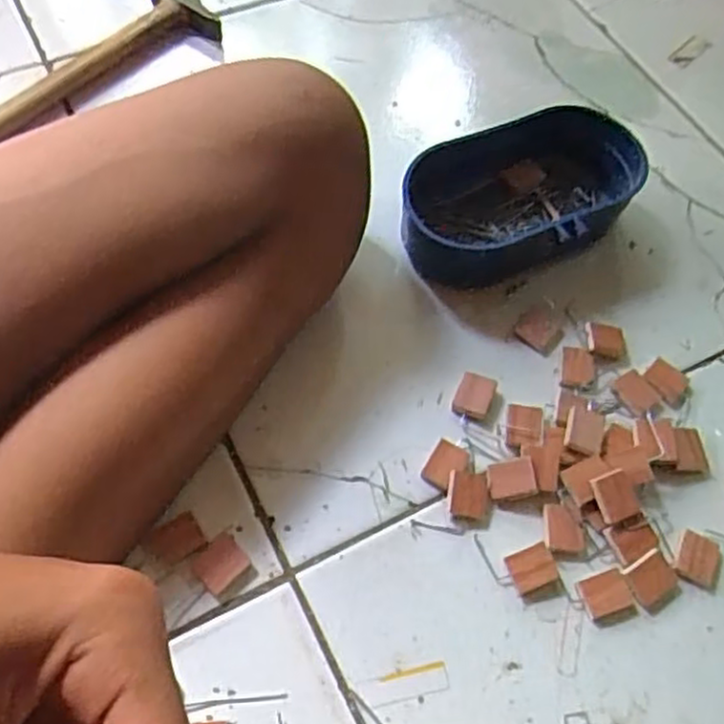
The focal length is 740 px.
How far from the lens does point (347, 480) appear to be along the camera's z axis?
1.274 ft

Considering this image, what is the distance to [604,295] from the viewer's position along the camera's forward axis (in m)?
0.45

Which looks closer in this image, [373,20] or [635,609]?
[635,609]

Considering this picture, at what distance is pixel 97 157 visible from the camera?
0.33 metres

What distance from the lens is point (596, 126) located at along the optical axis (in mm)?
450

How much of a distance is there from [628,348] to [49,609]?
0.36m

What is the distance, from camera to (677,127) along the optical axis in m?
0.53

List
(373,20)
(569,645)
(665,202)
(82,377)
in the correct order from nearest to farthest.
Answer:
(82,377), (569,645), (665,202), (373,20)

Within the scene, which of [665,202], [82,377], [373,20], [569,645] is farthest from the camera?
[373,20]

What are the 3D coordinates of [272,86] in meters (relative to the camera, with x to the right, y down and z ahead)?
(-0.043, -0.133, 0.355)

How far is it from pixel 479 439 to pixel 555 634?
104 millimetres

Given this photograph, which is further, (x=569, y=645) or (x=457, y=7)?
(x=457, y=7)

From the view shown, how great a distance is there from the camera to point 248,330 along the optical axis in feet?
1.15

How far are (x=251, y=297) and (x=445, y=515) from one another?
0.489 ft

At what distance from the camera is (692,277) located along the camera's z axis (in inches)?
18.25

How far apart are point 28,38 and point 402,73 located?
0.27 meters

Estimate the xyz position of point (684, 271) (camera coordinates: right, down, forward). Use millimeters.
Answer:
(203, -57, 465)

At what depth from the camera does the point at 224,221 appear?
0.34 meters

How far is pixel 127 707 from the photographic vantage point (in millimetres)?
167

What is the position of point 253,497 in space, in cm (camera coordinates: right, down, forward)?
(-5.6, 7.0, 38.1)

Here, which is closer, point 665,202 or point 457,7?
point 665,202

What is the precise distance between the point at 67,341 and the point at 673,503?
31.4cm

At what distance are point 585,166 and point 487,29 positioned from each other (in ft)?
0.57
